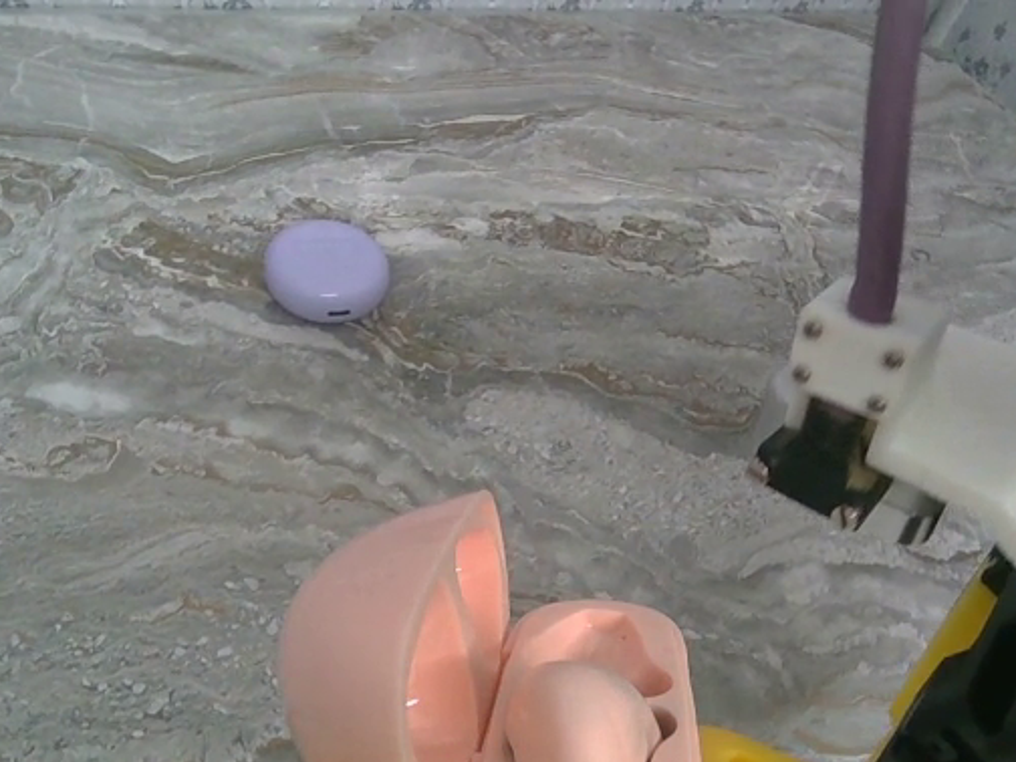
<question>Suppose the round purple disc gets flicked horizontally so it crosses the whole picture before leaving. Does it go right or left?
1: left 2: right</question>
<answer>2: right</answer>
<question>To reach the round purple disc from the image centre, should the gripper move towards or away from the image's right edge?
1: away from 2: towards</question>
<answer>1: away from</answer>
